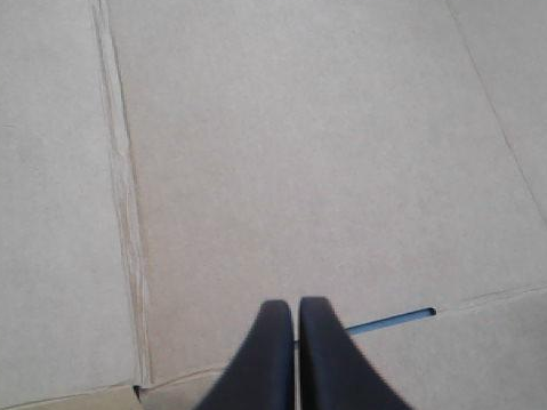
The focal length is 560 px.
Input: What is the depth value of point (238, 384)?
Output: 3 inches.
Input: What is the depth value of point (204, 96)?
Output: 10 inches.
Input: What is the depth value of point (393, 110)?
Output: 10 inches.
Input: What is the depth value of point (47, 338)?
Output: 9 inches.
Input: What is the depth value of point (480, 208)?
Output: 9 inches.
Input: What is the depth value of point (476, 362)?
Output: 8 inches.
